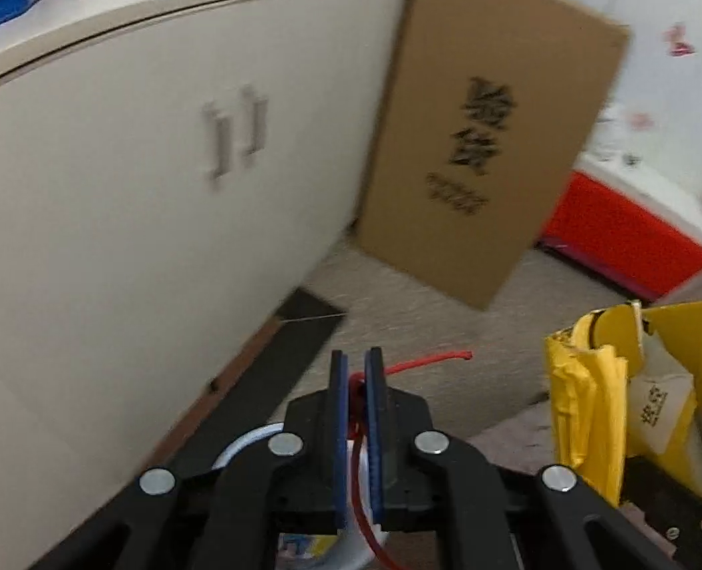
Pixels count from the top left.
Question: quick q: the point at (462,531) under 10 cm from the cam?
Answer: yep

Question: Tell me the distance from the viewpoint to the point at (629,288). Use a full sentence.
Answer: The camera is separated from the point at (629,288) by 121.1 cm.

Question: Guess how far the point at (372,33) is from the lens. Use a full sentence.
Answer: The camera sees the point at (372,33) at a depth of 65.3 cm.

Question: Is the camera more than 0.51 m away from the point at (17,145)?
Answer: nope

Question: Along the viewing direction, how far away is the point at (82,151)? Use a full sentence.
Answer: The depth of the point at (82,151) is 28.2 cm.

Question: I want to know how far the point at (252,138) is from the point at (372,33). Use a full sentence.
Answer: The straight-line distance between the point at (252,138) and the point at (372,33) is 34.6 cm.

